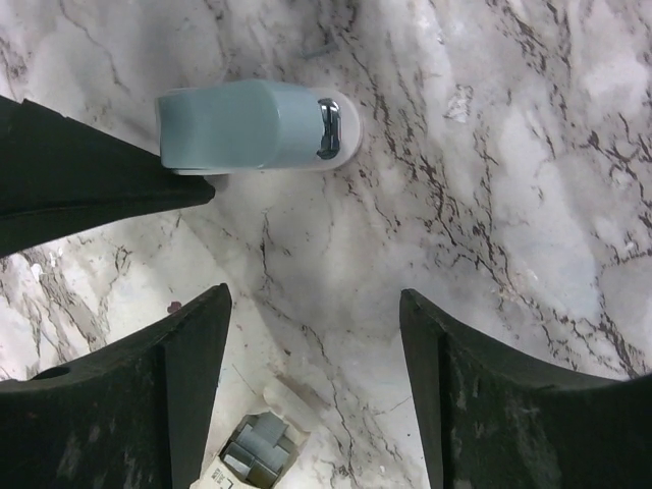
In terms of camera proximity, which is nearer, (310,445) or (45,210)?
(45,210)

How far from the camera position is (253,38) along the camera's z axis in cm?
14.0

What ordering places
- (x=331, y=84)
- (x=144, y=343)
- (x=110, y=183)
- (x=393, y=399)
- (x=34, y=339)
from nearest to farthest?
(x=144, y=343)
(x=110, y=183)
(x=331, y=84)
(x=393, y=399)
(x=34, y=339)

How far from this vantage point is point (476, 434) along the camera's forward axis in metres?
0.072

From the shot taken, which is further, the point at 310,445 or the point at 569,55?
the point at 310,445

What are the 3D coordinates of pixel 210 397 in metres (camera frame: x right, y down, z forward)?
(-0.037, 0.047, 0.125)

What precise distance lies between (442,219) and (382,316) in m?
0.044

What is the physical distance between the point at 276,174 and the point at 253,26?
0.052 meters

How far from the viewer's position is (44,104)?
6.57 inches

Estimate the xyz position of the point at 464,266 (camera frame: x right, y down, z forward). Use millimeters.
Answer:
(49, 7, 144)

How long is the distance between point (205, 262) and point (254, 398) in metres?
0.066

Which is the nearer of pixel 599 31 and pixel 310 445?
pixel 599 31

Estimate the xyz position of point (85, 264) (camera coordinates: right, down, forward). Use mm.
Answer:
(-113, 8, 184)

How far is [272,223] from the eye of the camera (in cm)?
15.7

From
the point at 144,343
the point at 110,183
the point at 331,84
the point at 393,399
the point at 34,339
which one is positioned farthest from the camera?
the point at 34,339

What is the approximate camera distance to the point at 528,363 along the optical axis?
3.11 inches

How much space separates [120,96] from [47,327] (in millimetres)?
124

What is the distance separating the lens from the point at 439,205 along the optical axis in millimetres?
141

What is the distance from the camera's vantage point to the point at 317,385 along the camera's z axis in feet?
0.562

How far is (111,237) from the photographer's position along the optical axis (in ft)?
0.578

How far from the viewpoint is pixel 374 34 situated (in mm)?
131

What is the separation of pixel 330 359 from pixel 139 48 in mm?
144

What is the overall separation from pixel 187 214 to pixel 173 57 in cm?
6.0
